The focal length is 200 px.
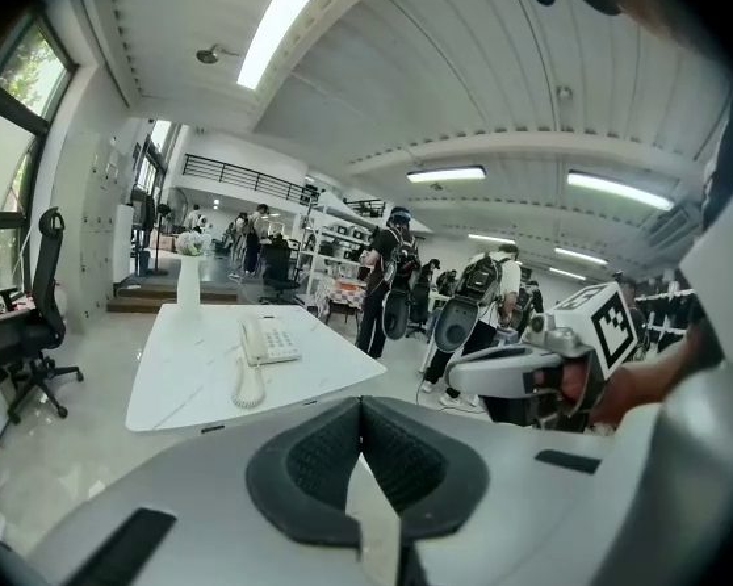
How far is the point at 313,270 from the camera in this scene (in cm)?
325.9

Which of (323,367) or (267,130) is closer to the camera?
(323,367)

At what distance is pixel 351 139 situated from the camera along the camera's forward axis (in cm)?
273.6

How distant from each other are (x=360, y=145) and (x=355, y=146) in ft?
0.391

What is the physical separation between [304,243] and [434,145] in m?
2.704

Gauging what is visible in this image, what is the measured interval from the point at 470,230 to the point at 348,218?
374.8cm

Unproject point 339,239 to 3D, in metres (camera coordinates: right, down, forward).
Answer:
(-0.499, -1.001, 3.643)

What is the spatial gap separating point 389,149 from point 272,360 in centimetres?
346.3

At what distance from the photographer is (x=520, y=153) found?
187.2 cm

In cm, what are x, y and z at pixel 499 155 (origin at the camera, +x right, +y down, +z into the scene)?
(177.8, -185.8, 210.6)

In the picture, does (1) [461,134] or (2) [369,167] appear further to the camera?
(2) [369,167]

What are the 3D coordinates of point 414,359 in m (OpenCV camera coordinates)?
(0.648, 0.887, 2.535)

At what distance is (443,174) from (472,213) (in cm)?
242.5

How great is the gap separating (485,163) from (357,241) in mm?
2487

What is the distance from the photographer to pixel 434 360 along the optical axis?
181.2 cm

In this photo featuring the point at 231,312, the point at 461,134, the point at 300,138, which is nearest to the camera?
the point at 231,312

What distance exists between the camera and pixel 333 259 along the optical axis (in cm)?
345.9

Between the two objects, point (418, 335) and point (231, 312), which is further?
point (418, 335)

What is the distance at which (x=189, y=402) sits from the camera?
0.940 feet

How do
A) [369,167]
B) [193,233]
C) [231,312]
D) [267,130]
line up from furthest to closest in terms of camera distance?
[369,167]
[267,130]
[231,312]
[193,233]

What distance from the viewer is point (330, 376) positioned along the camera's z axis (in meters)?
0.541

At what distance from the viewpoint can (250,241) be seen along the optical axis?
3828 mm

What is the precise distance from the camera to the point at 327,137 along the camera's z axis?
8.937 feet
